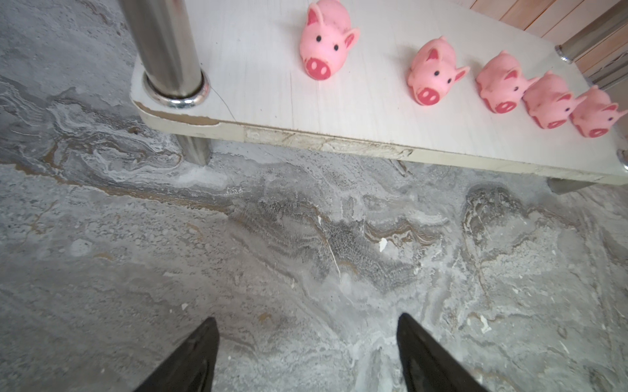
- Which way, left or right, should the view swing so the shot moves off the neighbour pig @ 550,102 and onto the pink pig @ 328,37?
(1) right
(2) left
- 2
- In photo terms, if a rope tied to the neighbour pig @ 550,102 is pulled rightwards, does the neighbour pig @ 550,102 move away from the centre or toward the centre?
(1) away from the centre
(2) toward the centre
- 1
